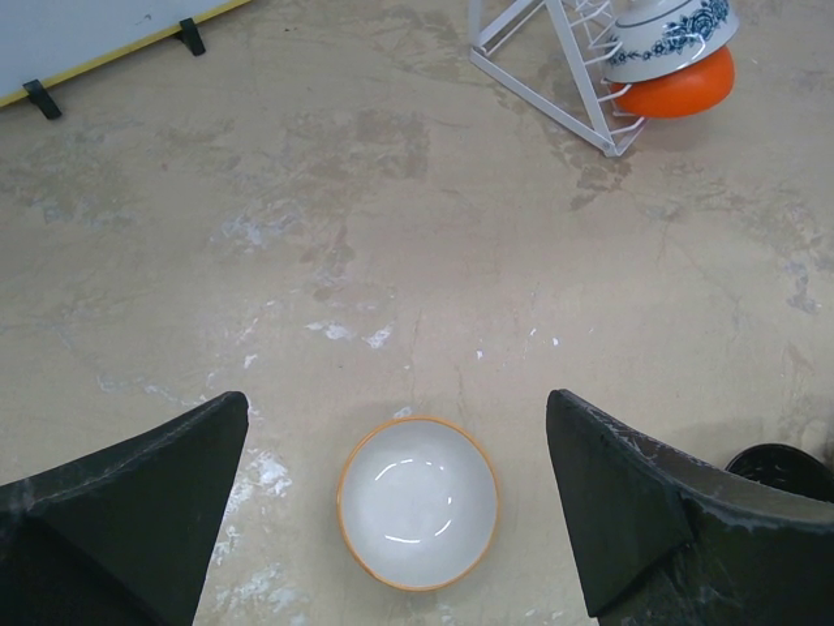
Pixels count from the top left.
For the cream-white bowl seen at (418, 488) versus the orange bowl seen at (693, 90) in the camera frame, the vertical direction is down.
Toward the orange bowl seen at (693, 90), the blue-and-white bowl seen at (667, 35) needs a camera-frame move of 3.6 centimetres to the right, 3.6 centimetres down and 2.5 centimetres forward.
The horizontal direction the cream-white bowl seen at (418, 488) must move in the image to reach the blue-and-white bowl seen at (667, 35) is right.
